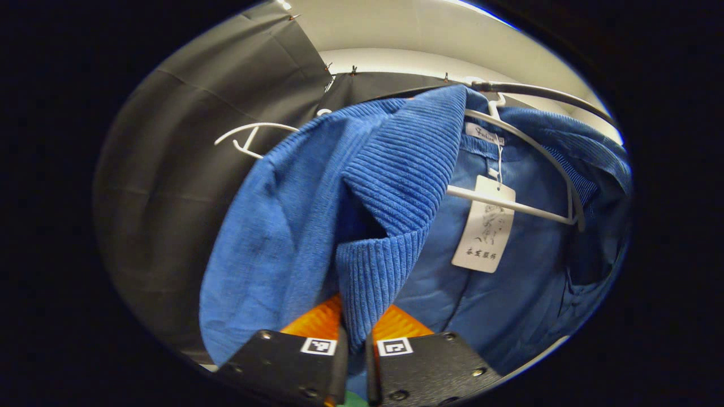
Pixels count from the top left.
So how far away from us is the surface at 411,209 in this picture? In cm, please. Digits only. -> 8.5
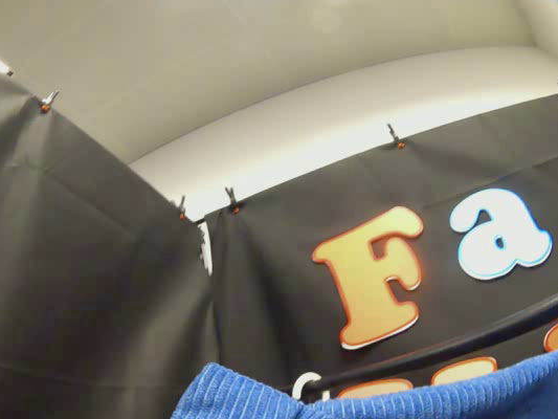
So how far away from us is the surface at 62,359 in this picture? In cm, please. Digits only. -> 37.8
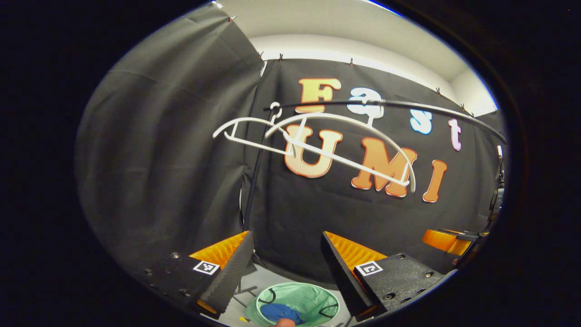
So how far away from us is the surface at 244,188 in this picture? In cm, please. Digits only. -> 52.8
